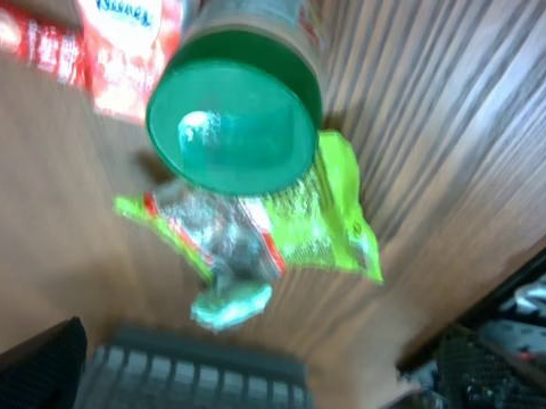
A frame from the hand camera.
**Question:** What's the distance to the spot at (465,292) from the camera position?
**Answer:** Roughly 35.3 cm

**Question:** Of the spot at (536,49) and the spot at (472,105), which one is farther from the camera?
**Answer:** The spot at (472,105)

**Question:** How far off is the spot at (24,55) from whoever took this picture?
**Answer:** Roughly 20.2 cm

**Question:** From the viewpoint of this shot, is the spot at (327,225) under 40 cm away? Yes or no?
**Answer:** Yes

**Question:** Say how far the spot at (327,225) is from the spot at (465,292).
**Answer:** Roughly 18.4 cm

